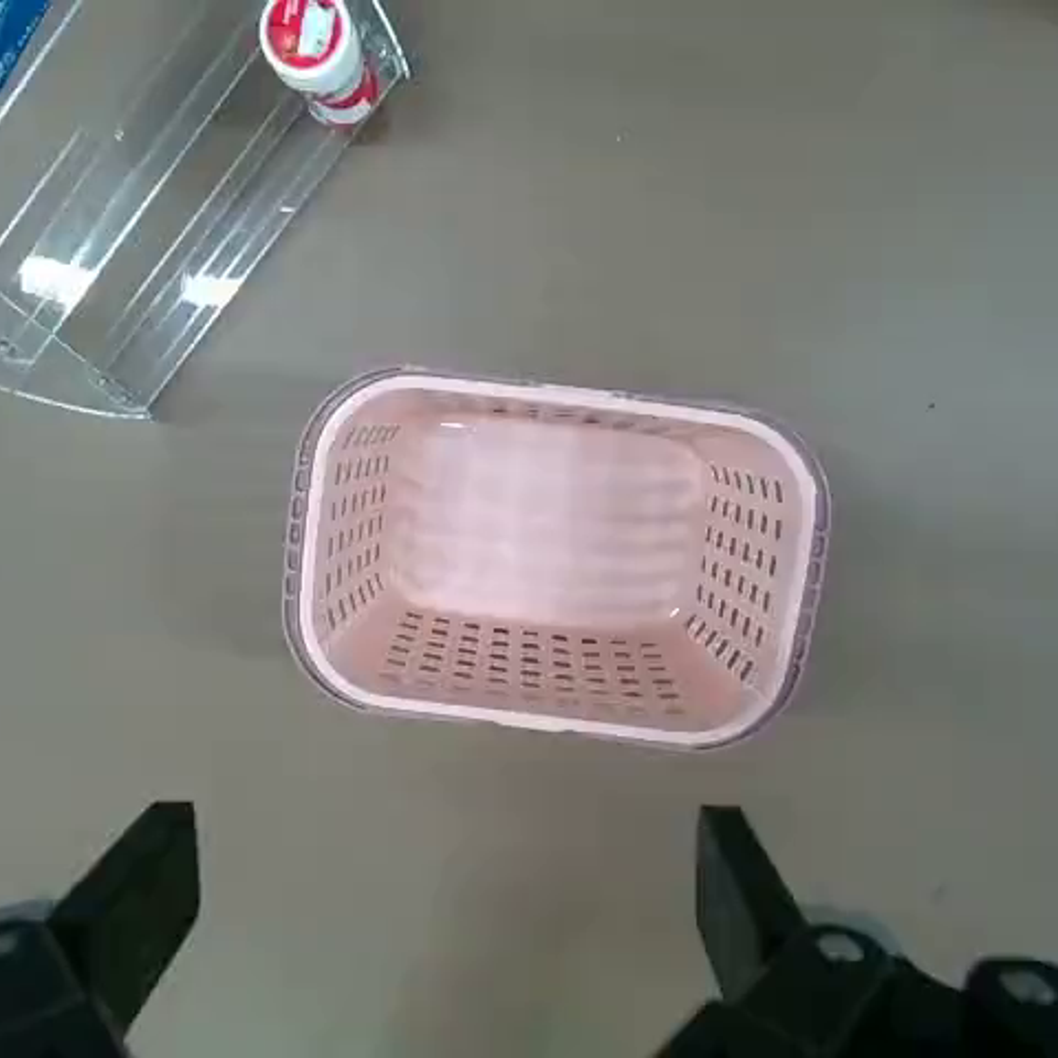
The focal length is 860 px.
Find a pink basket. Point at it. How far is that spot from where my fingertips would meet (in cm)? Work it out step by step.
Where the fingertips would meet: at (452, 818), depth ≈ 15.6 cm
Pink basket: at (521, 556), depth ≈ 65.3 cm
Ahead = object depth - fingertip depth = 65.3 - 15.6 = 49.7 cm
Right of the fingertips ≈ 2.6 cm
Down from the fingertips ≈ -3.9 cm
Total distance = sqrt(ahead^2 + right^2 + down^2) = sqrt(49.7^2 + 2.6^2 + (-3.9)^2) = 49.9 cm
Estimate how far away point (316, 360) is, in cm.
63.7
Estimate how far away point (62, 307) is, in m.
0.627
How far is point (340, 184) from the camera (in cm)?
61.7
